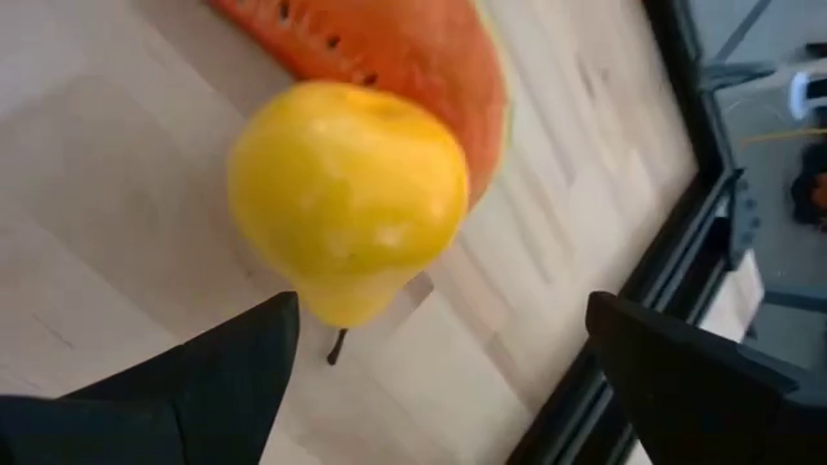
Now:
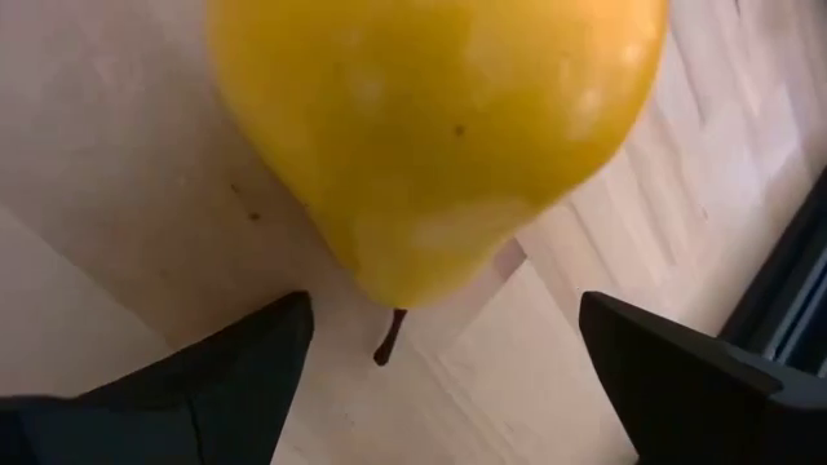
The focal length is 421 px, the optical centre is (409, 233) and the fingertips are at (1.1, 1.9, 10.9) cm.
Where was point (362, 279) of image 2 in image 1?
[318, 311]
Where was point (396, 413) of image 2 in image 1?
[342, 397]
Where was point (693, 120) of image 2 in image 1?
[560, 183]
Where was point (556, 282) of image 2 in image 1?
[457, 303]
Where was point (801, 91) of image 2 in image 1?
[652, 150]
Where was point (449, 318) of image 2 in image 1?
[378, 332]
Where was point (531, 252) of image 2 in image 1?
[438, 283]
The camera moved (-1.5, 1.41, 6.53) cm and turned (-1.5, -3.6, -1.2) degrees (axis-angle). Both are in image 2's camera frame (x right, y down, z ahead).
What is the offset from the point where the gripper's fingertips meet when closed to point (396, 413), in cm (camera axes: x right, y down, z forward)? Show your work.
Match in image 1: (342, 397)
Lens distortion: small
With the camera's turn undone = (342, 397) rotated by (1.5, 3.6, 1.2) degrees = (366, 382)
Shift in y = 382 - 413 = -31 px
Pixels from centre = 382 - 233 = 149 px
Depth = (focal length * move down - pixels from centre * move ahead) / shift = (421 * 1.41 - 149 * 6.53) / (-31) = (593.61 - 972.97) / (-31) = -379.36 / (-31) = 12.2 cm
Right of the camera = (x - centre x) * depth / focal length = (396 - 409) * 12.2 / 421 = -0.4 cm
Down from the camera = (y - centre y) * depth / focal length = (413 - 233) * 12.2 / 421 = 5.2 cm
From the fingertips = (right, down, depth) - fingertips = (-0.4, 5.2, 12.2) - (1.1, 1.9, 10.9) = (-1.5, 3.3, 1.3) cm
Between the fingers? no
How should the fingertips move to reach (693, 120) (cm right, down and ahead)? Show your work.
Match in image 1: (560, 183)
Lens distortion: small
With the camera's turn undone = (560, 183) rotated by (1.5, 3.6, 1.2) degrees = (592, 174)
Shift in x = 592 - 693 = -101 px
Pixels from centre = 592 - 409 = 183 px
Depth = (focal length * move right - pixels from centre * move ahead) / shift = (421 * (-1.5) - 183 * 6.53) / (-101) = (-631.5 - 1194.99) / (-101) = -1826.49 / (-101) = 18.1 cm
Right of the camera ~ 12.4 cm
Down from the camera ~ -4.9 cm
From the fingertips = (right, down, depth) - fingertips = (12.4, -4.9, 18.1) - (1.1, 1.9, 10.9) = (11.3, -6.8, 7.2) cm
Between the fingers? no
